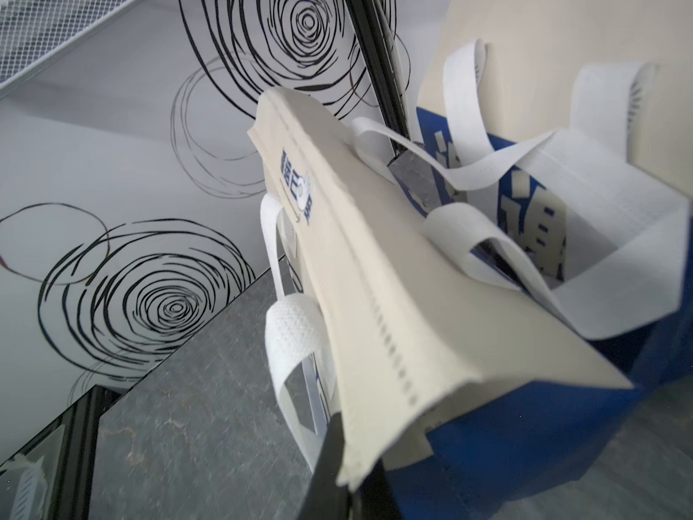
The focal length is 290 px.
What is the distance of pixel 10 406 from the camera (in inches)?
18.48

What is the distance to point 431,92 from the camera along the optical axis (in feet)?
0.714

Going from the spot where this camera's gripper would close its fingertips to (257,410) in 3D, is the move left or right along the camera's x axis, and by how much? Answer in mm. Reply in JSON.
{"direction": "left", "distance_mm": 111}

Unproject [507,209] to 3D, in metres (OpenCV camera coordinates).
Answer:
(0.101, -0.030, 0.182)

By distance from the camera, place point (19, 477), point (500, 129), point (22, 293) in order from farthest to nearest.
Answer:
point (19, 477) > point (22, 293) > point (500, 129)

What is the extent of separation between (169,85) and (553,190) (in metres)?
0.471

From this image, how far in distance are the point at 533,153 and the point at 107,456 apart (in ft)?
1.971

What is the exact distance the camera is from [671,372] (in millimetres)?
205

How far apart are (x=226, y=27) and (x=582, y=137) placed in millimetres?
463

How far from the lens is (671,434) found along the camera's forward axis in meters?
0.208

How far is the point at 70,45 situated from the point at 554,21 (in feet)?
1.370

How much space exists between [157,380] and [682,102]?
605 millimetres

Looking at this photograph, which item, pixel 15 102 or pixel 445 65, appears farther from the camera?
pixel 15 102

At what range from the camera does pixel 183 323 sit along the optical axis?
55.7 cm

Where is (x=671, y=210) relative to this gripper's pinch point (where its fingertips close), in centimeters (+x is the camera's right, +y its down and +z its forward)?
(11.9, -6.7, 1.1)

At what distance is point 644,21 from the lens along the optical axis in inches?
4.15

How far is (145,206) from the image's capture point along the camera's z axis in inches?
17.58

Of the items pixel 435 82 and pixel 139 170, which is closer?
pixel 435 82

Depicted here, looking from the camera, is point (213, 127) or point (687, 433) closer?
point (687, 433)

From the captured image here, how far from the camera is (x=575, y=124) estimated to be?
0.420 ft

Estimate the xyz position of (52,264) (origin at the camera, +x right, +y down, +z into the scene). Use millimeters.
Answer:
(-419, 6, 418)

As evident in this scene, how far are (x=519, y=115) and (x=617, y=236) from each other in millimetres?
75

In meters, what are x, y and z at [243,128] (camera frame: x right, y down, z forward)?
(-0.166, -0.198, 0.468)

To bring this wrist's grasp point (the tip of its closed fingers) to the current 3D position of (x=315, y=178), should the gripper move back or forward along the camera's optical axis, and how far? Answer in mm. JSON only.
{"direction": "forward", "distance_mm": 26}

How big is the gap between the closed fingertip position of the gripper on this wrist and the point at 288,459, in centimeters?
26.8

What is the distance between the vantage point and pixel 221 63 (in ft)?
1.377

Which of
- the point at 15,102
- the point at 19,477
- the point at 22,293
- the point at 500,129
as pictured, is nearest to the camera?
the point at 500,129
